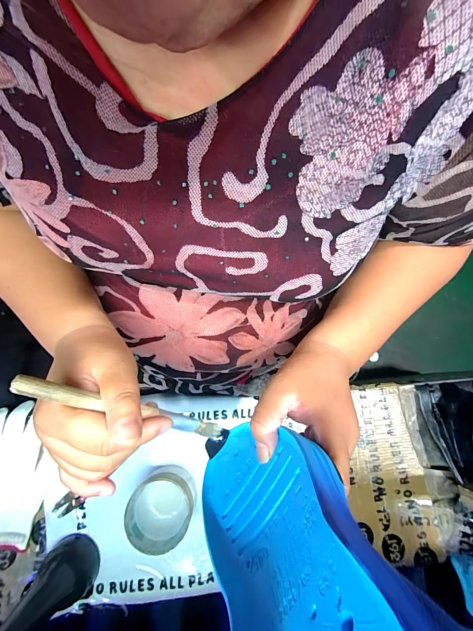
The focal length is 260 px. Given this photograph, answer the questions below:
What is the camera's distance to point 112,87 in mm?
141

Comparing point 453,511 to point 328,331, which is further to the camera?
point 453,511

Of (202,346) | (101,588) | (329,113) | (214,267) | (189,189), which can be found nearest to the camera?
(329,113)

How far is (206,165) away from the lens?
0.501 ft

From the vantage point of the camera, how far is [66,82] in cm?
13.9

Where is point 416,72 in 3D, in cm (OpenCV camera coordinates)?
(7.5, -10.2, 10.7)

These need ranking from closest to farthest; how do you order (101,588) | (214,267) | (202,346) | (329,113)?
(329,113), (214,267), (202,346), (101,588)

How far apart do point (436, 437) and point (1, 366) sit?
2.658ft

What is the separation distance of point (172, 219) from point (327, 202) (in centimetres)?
9.4

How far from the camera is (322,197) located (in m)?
0.143

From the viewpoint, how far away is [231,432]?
0.836ft

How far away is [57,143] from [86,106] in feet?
0.092

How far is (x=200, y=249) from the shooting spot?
182mm

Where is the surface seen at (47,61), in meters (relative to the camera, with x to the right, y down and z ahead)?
(-0.097, -0.131, 0.134)

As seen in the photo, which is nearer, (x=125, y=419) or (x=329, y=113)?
(x=329, y=113)

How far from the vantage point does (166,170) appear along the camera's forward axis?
6.19 inches

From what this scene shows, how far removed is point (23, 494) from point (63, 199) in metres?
0.437

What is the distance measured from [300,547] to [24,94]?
0.277 metres

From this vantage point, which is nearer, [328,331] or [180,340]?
[328,331]

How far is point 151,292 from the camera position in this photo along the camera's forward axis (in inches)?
9.95

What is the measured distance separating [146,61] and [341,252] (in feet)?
0.533

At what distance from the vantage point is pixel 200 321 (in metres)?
0.266

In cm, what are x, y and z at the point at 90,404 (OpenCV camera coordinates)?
(-9.4, 5.7, 17.3)
